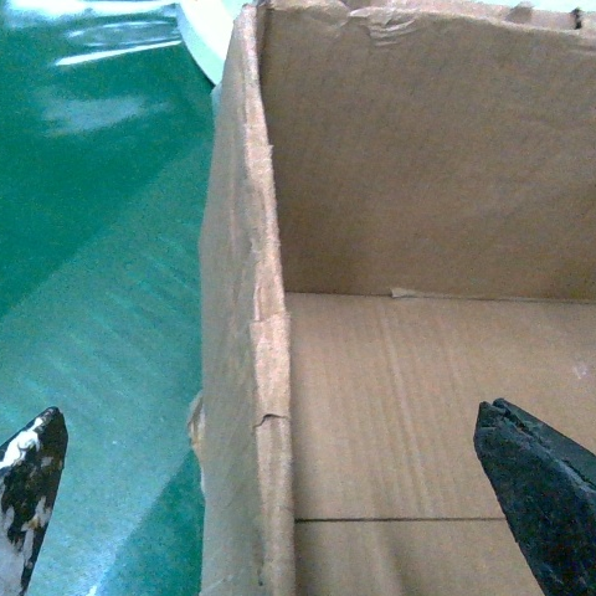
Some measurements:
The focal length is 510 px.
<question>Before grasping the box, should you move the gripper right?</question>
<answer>yes</answer>
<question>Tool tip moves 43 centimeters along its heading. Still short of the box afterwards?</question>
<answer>no</answer>
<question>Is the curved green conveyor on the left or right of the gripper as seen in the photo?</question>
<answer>left</answer>
